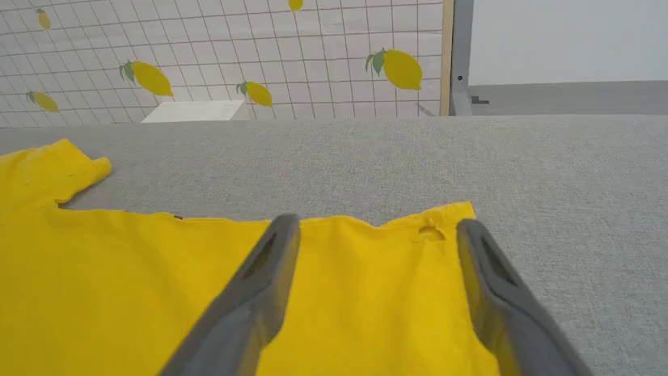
1. please estimate depth for the point at [315, 83]
Answer in a sentence.
In camera coordinates, the point at [315, 83] has a depth of 0.909 m.
2. Report the depth value at the point at [534, 101]. Answer in a sentence.
In camera coordinates, the point at [534, 101] has a depth of 1.011 m.
3. From the camera's point of view, which is nearer: the point at [576, 267] or the point at [488, 140]? Answer in a sentence.
For the point at [576, 267] versus the point at [488, 140], closer to the camera is the point at [576, 267].
4. Give the depth of the point at [325, 270] relative to the camera. Answer in a sentence.
From the viewpoint of this photo, the point at [325, 270] is 0.227 m away.
